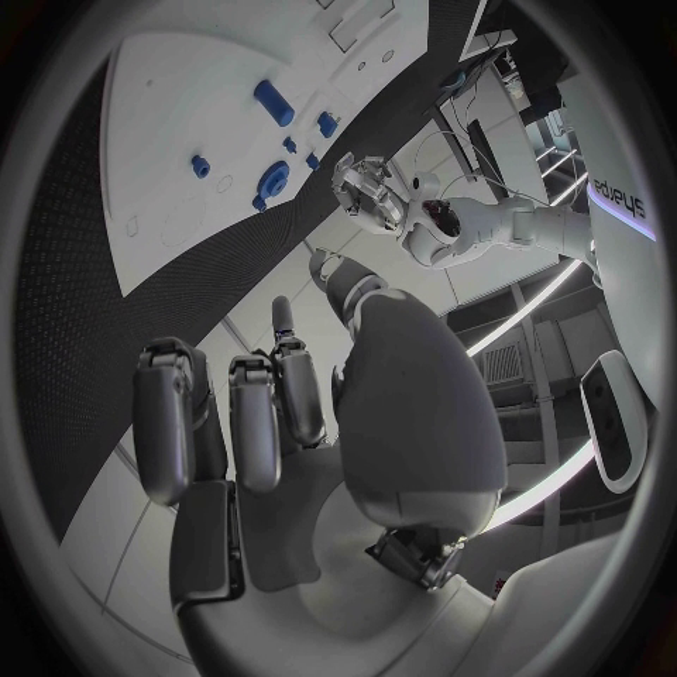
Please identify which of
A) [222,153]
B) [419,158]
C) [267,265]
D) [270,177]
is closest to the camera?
[222,153]

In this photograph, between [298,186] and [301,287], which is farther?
[301,287]

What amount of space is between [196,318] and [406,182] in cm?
153.6

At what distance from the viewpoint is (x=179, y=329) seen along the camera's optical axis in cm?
41.5

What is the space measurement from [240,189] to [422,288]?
1627mm

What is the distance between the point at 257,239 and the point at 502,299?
118.92 inches

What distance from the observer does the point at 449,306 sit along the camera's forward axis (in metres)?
1.527

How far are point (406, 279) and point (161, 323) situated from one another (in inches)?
65.41

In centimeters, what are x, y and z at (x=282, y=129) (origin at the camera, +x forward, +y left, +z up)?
(18.1, 6.3, 21.2)

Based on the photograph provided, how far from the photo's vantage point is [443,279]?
4.745ft

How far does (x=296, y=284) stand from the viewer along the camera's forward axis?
4.436ft

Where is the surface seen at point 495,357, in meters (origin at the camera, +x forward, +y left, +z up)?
(2.036, -2.209, -0.209)

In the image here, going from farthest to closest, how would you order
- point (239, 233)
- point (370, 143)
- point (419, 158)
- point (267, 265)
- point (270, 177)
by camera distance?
point (419, 158) > point (267, 265) > point (370, 143) > point (239, 233) > point (270, 177)

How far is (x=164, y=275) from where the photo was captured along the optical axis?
213mm

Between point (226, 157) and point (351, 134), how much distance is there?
0.341m

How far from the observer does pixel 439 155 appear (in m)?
1.014

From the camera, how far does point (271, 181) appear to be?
0.827 feet

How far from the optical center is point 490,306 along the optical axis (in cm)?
213.7

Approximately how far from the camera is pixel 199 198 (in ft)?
0.546

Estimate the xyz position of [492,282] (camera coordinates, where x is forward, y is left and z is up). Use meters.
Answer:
(1.266, -1.363, 0.380)

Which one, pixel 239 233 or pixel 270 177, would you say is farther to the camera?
pixel 239 233

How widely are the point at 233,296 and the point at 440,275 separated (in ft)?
4.996

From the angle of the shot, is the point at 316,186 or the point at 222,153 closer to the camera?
the point at 222,153
